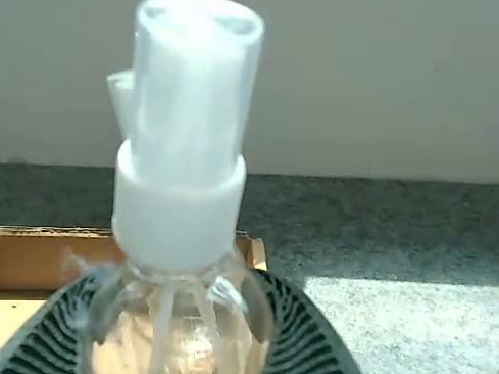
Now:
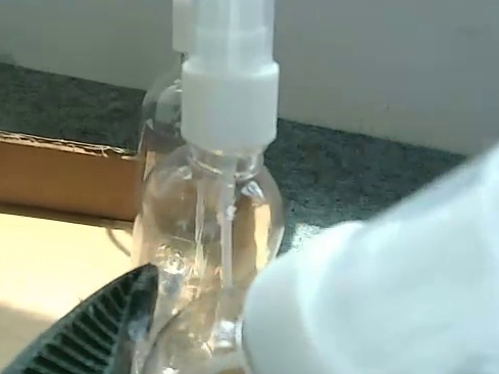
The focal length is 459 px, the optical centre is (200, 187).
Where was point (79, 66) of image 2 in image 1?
[85, 156]
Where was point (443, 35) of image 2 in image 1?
[416, 75]
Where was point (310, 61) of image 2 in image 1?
[296, 119]
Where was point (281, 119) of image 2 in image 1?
[276, 175]
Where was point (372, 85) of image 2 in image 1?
[360, 131]
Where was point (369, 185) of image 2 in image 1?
[373, 227]
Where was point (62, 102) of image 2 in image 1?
[73, 192]
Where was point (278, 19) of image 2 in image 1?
[258, 87]
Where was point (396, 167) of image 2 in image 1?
[398, 204]
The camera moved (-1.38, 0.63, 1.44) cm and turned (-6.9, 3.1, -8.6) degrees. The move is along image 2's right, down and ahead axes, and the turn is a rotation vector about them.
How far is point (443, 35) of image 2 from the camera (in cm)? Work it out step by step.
Same point in image 1: (416, 75)
Lens distortion: small
With the camera's turn undone = (416, 75) rotated by (6.9, -3.1, 8.6) degrees = (411, 51)
Parallax in x = 411 - 443 = -32 px
Pixels from centre = 411 - 200 = 211 px
Depth = (focal length * move right - pixels from centre * move ahead) / parallax = (459 * (-1.38) - 211 * 1.44) / (-32) = (-633.42 - 303.84) / (-32) = -937.26 / (-32) = 29.3 cm
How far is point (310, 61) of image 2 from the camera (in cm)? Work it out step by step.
Same point in image 1: (296, 119)
Lens distortion: small
With the camera's turn undone = (296, 119) rotated by (6.9, -3.1, 8.6) degrees = (286, 76)
Parallax in x = 286 - 310 = -24 px
Pixels from centre = 286 - 200 = 86 px
Depth = (focal length * move right - pixels from centre * move ahead) / parallax = (459 * (-1.38) - 86 * 1.44) / (-24) = (-633.42 - 123.84) / (-24) = -757.26 / (-24) = 31.6 cm
